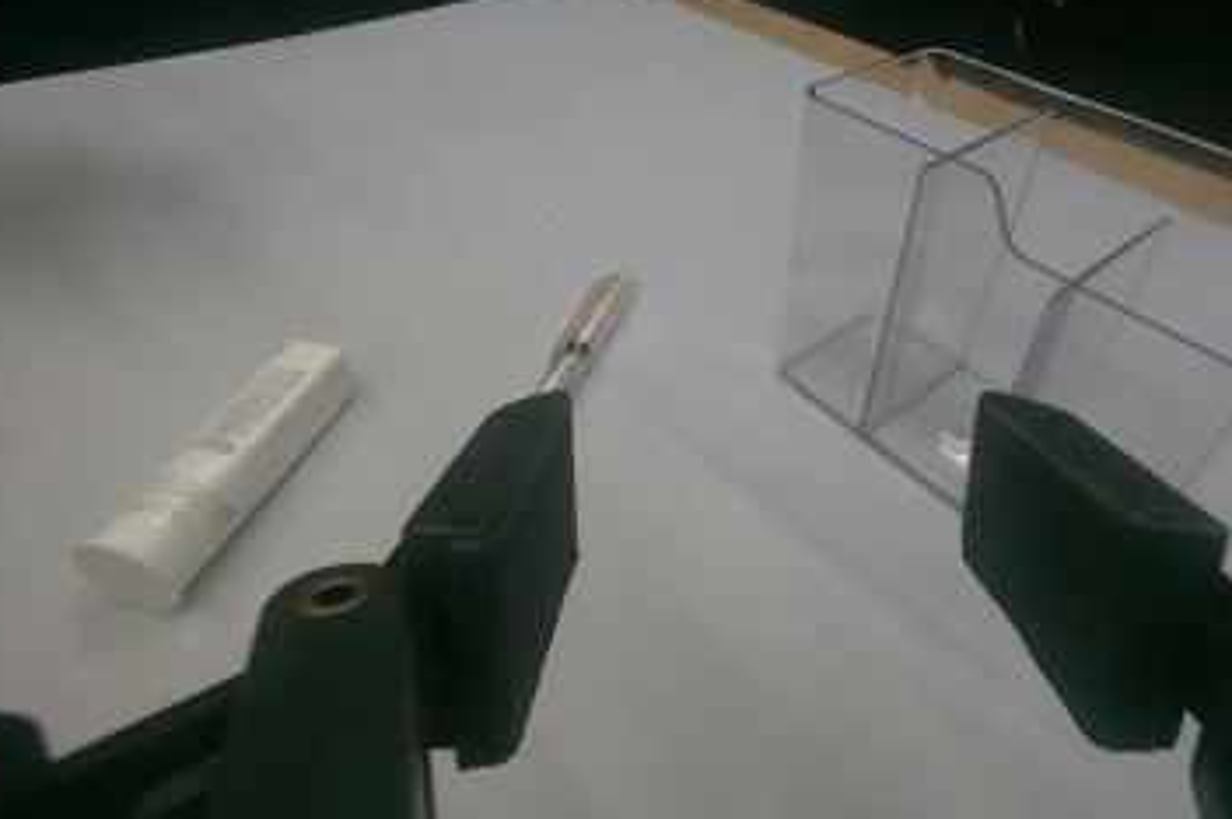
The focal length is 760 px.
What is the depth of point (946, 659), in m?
0.195
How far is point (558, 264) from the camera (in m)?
0.321
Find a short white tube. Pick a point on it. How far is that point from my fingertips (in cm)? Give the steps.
Where the fingertips would meet: pixel (750, 443), depth ≈ 11.2 cm
Short white tube: pixel (145, 558), depth ≈ 18.4 cm
Forward = object depth − fingertip depth = 18.4 − 11.2 = 7.2 cm
Right of the fingertips ≈ -14.2 cm
Down from the fingertips ≈ 3.2 cm
Distance = √(forward² + right² + down²) = √(7.2² + (-14.2)² + 3.2²) = 16.2 cm
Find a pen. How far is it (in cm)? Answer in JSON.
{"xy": [603, 302], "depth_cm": 29.1}
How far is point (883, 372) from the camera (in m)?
0.229
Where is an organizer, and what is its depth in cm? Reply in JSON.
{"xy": [1030, 299], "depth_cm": 17.5}
